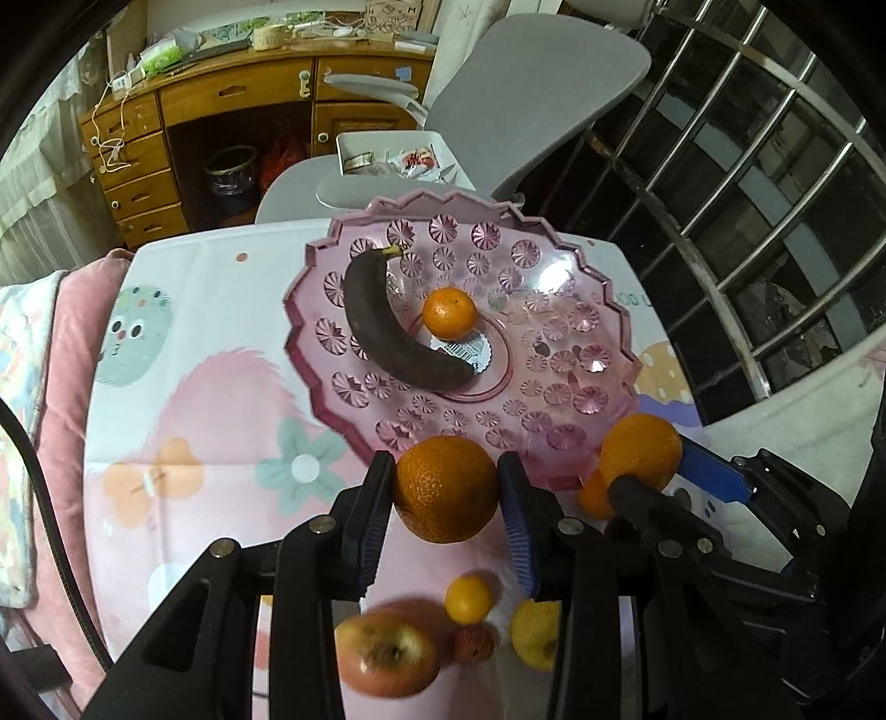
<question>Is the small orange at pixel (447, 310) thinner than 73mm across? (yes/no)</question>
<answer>yes</answer>
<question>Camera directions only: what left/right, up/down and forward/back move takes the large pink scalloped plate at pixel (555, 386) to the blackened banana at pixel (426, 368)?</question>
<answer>left by 106mm, up by 14mm, back by 29mm</answer>
